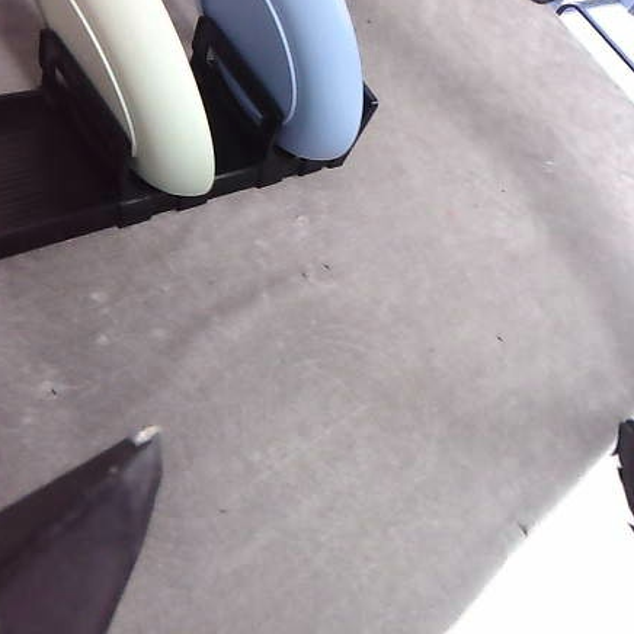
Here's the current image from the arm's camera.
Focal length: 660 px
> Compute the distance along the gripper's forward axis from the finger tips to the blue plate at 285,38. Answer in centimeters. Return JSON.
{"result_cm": 33.9}
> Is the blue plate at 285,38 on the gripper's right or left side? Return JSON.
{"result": "left"}
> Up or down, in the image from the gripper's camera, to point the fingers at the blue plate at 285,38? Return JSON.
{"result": "up"}
